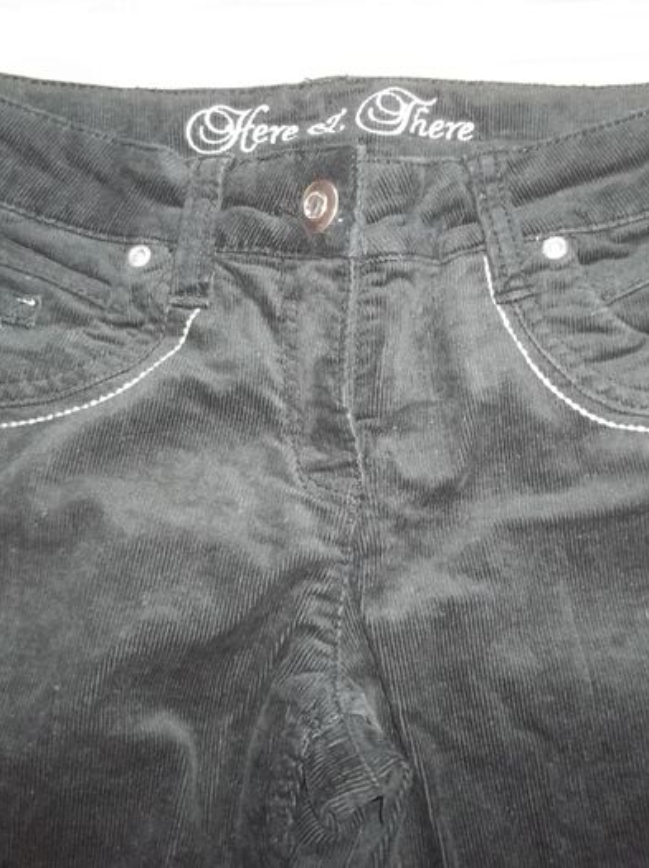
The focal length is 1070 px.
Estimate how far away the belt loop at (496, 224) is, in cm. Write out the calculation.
Edge pixels: (488, 152), (517, 292)
True size ~ 5.4 cm
Size in the image = sqrt((517 - 488)**2 + (292 - 152)**2) = 143 px
Distance from the camera = focal length * true size / size in the image = 1070 * 5.4 / 143 = 40.4 cm
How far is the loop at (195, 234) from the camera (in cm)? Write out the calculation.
Edge pixels: (207, 157), (189, 309)
True size ~ 5.8 cm
Size in the image = sqrt((207 - 189)**2 + (309 - 157)**2) = 153 px
Distance from the camera = focal length * true size / size in the image = 1070 * 5.8 / 153 = 40.6 cm
